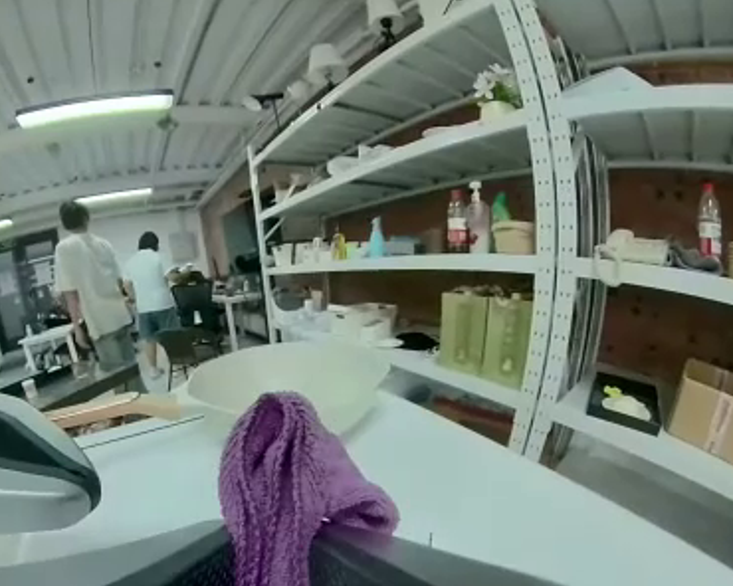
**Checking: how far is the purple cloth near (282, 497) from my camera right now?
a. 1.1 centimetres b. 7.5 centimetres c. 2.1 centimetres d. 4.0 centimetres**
b

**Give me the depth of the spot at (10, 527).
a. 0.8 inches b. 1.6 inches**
b

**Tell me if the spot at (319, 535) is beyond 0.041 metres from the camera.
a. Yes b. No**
a

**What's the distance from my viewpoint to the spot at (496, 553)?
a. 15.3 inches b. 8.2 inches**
b

